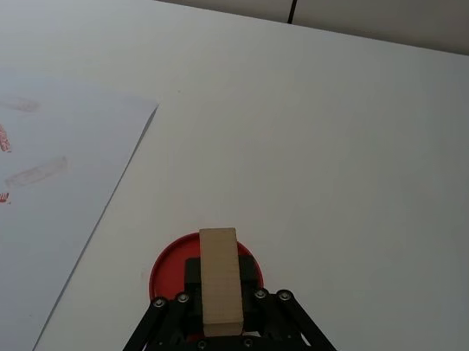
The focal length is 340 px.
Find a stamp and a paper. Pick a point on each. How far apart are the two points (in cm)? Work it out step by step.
Stamp: at (29, 176), depth ≈ 24.1 cm
Paper: at (33, 150), depth ≈ 25.4 cm
Gap across the image ≈ 2.0 cm
Depth gap = 25.4 - 24.1 = 1.3 cm
Distance = √(gap across the image² + depth gap²) = √(2.0² + 1.3²) = 2.4 cm
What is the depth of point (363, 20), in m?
0.34
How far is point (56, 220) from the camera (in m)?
0.22
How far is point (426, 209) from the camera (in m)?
0.25
